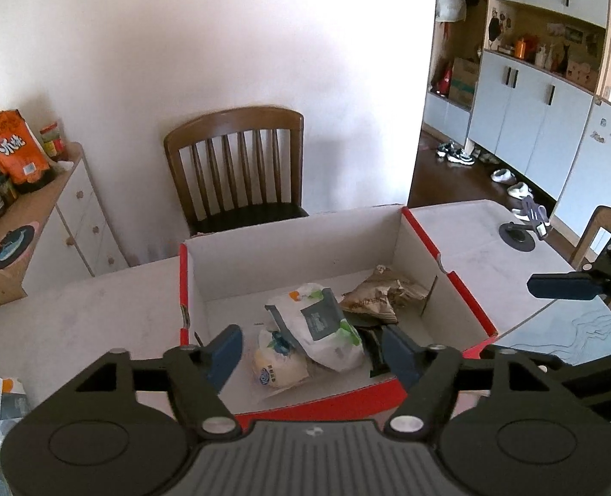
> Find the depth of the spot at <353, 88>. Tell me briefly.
The estimated depth of the spot at <353, 88> from the camera is 1.031m.
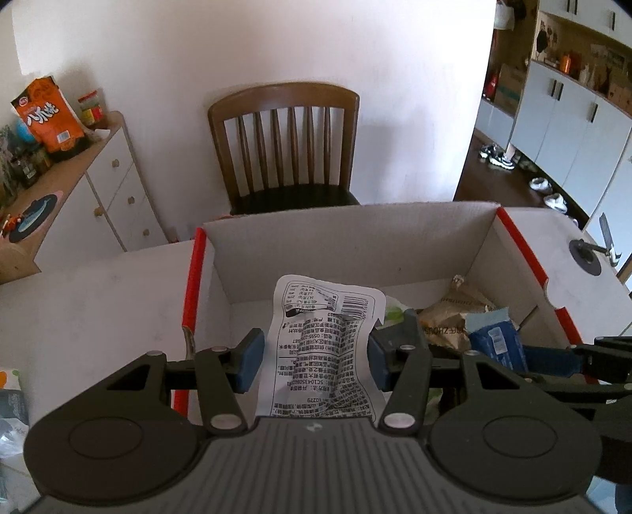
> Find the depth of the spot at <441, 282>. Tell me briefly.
The estimated depth of the spot at <441, 282> from the camera is 0.313m.
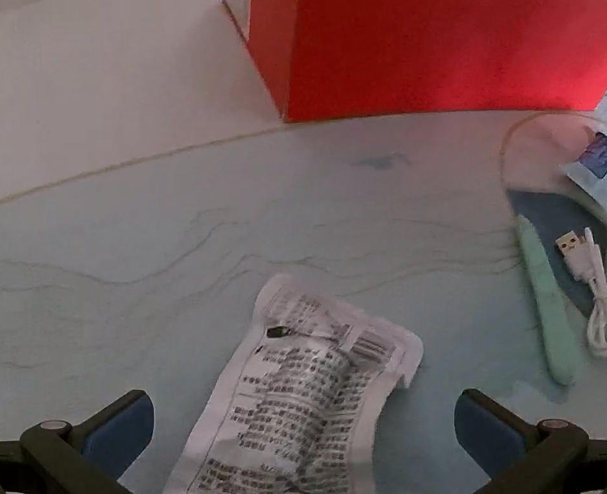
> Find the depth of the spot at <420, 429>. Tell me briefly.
The estimated depth of the spot at <420, 429> from the camera is 0.167m.
